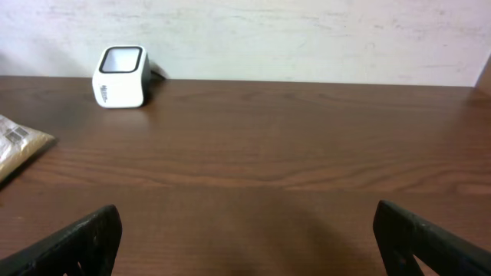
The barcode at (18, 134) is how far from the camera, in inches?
13.4 inches
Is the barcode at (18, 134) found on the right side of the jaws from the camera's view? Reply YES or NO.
NO
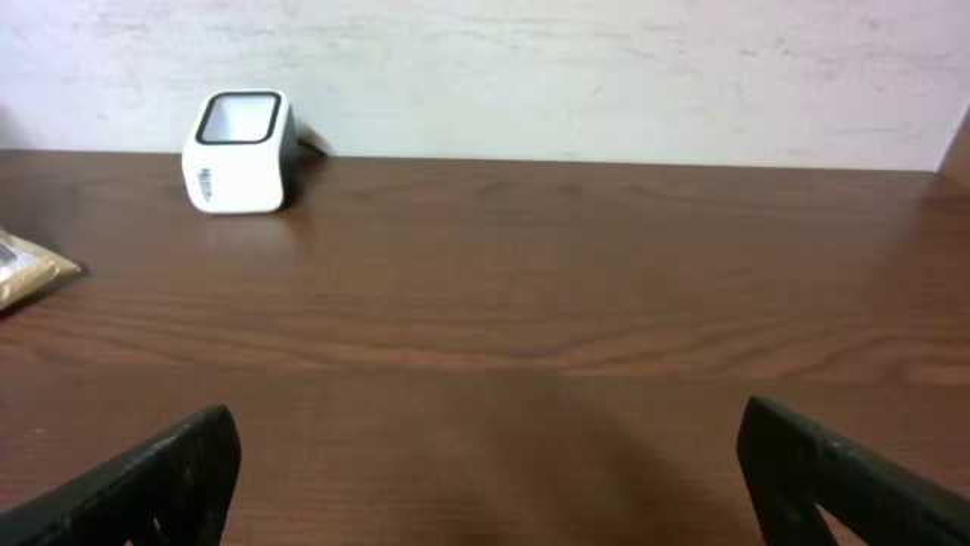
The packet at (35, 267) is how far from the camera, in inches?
14.2 inches
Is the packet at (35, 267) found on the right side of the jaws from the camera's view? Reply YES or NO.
NO
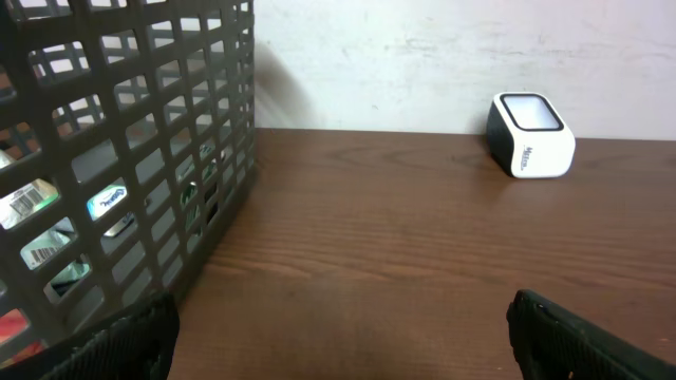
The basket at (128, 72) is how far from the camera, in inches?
6.8 inches
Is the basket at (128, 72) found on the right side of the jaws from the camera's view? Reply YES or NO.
NO
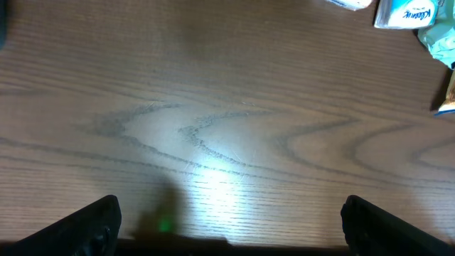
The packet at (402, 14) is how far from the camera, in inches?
9.1 inches
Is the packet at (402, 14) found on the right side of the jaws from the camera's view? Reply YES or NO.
YES
